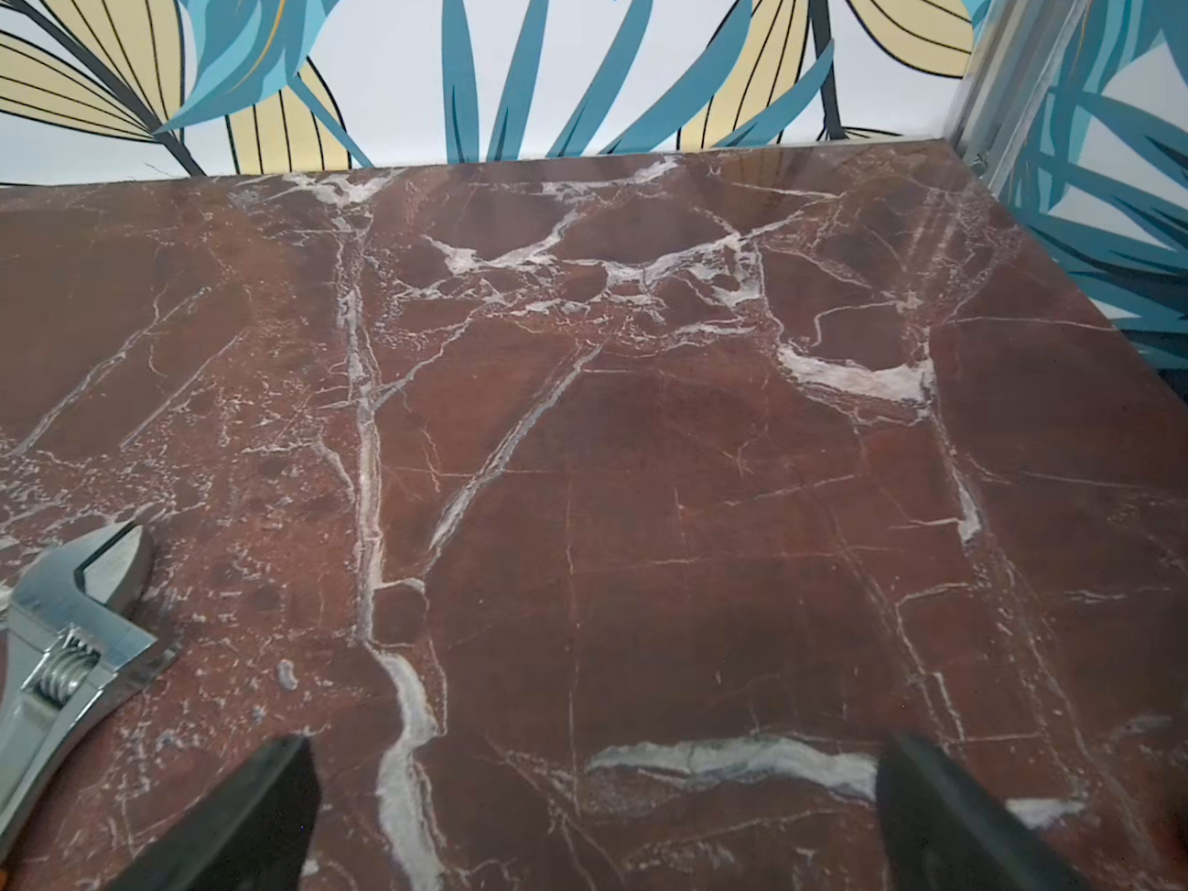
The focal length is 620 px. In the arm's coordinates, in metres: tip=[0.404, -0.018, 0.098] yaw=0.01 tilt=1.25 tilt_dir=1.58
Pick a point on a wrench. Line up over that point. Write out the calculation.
Wrench: at (64, 632)
Where the gripper would land: (596, 884)
Error right in the image ≈ -0.159 m
Error up in the image ≈ 0.055 m
Image right, in the arm's axes = (cos(yaw), sin(yaw)) = (cos(0.01), sin(0.01)) = (1.000, 0.010)
Image up, in the arm's axes = (-sin(yaw), cos(yaw)) = (-0.010, 1.000)
Move = error right × image right + error up × image up = -0.159 × (1.000, 0.010) + 0.055 × (-0.010, 1.000) = (-0.160, 0.053) m
Goal = tip + move = (0.404, -0.018) + (-0.160, 0.053) = (0.244, 0.035) m
Distance to move = √((-0.160)² + 0.053²) = 0.169 m
Lined up already (within 0.02 m)? 0.169 ≥ 0.02, so no
